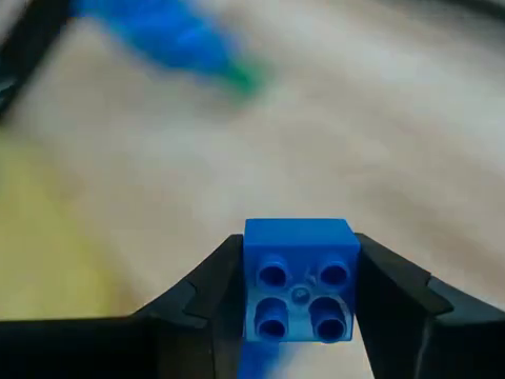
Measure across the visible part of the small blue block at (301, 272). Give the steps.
Actual size: about 3.4 cm
Opposite edges: (301, 219), (301, 341)
Size in pixels = 341 - 219 = 122 px
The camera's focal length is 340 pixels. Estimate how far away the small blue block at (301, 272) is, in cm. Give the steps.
Depth = focal length * actual size / size in pixels = 340 * 3.4 / 122 = 9.5 cm
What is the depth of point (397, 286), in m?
0.070
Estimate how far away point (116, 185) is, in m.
0.332
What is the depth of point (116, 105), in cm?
35.4
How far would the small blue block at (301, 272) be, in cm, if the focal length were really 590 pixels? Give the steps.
Depth = focal length * actual size / size in pixels = 590 * 3.4 / 122 = 16.4 cm
